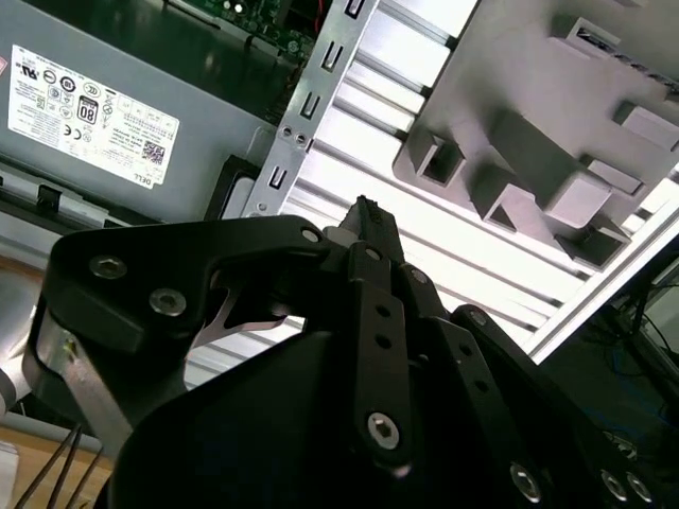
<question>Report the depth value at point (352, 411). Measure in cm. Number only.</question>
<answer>6.4</answer>
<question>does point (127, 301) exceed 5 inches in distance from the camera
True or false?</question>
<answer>False</answer>
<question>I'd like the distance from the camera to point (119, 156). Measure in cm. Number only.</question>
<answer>21.1</answer>
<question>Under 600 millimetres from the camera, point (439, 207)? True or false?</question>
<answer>True</answer>
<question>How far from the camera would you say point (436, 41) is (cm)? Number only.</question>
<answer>31.8</answer>
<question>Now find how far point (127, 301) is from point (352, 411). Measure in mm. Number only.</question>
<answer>42</answer>
